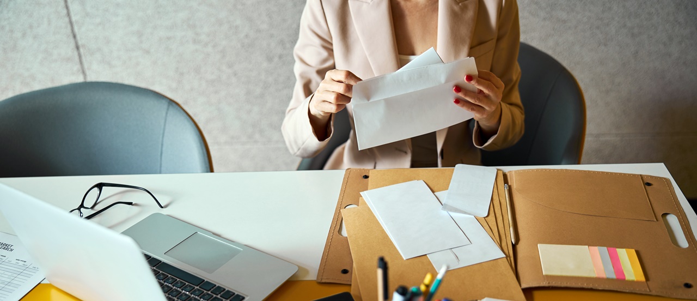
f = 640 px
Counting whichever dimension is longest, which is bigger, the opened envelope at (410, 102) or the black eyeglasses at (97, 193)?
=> opened envelope
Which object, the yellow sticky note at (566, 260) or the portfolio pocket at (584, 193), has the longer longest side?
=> portfolio pocket
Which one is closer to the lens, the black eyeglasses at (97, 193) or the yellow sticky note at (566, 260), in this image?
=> yellow sticky note
